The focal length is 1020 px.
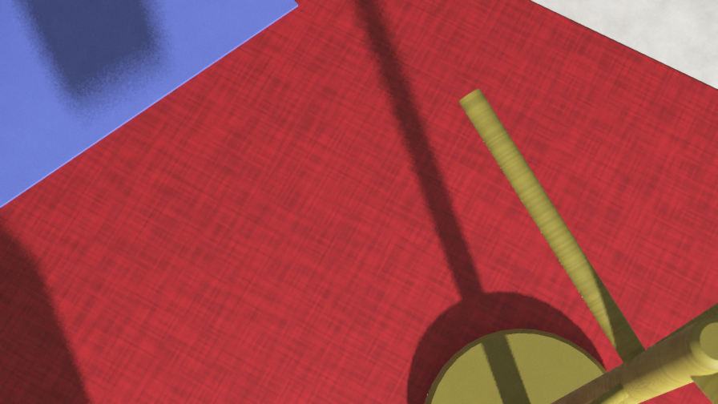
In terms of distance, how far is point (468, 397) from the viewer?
53.5cm

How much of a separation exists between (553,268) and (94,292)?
255 millimetres

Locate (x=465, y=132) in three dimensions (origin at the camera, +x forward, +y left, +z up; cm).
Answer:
(59.4, -6.2, 4.0)

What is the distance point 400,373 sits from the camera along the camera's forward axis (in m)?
0.552

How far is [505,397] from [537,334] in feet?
0.124

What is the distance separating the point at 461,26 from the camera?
614mm

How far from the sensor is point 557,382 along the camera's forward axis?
1.763ft

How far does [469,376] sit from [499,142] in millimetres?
242

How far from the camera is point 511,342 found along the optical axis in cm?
54.3

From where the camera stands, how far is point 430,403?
0.534m

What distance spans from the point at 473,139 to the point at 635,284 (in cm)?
12.2

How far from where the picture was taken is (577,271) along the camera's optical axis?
32.0 cm

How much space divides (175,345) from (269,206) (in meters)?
0.093

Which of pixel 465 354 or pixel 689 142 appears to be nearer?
pixel 465 354

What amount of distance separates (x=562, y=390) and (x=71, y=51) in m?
0.342

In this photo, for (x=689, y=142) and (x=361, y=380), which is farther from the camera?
(x=689, y=142)

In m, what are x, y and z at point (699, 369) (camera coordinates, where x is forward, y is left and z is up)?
(0.263, -0.088, -0.043)

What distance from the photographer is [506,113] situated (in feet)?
1.960

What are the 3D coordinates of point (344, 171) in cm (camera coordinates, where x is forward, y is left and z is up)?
(58.5, 0.8, 1.7)

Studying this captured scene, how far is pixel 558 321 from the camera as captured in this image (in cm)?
56.1

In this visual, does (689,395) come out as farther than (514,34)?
No
